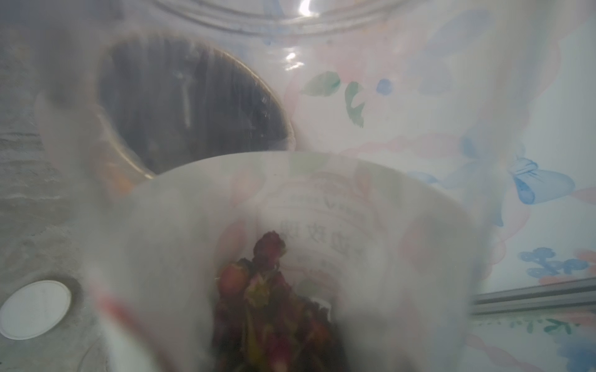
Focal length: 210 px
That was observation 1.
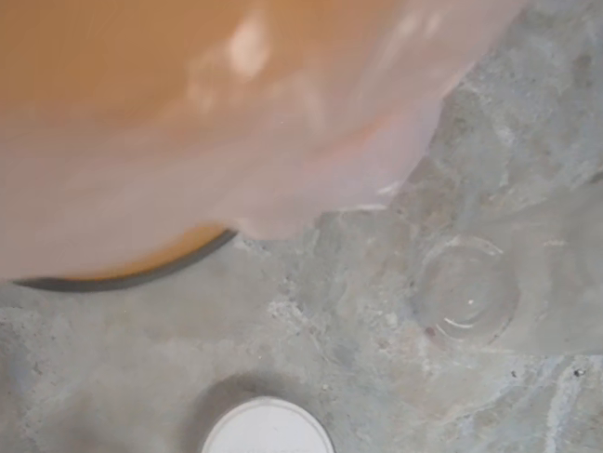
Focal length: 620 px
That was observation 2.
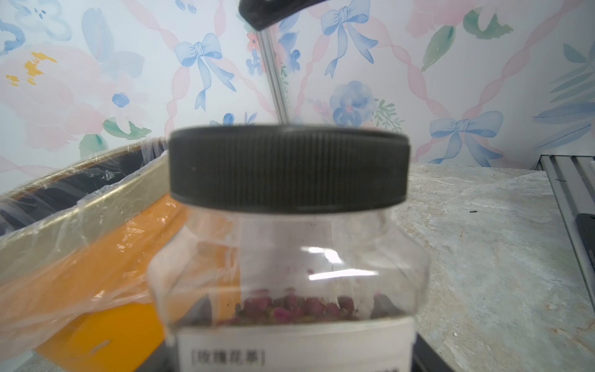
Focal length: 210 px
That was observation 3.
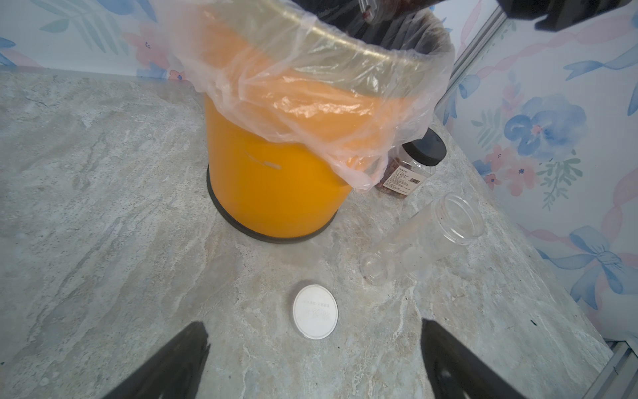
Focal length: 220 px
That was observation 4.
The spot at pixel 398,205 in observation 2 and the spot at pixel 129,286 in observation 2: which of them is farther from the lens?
the spot at pixel 398,205 in observation 2

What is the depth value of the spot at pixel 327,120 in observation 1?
~0.432 m

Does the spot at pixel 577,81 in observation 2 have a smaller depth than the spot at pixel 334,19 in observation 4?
no

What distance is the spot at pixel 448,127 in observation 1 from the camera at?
~0.351 m

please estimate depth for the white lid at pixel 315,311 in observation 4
~0.292 m

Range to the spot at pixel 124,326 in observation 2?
~0.271 m

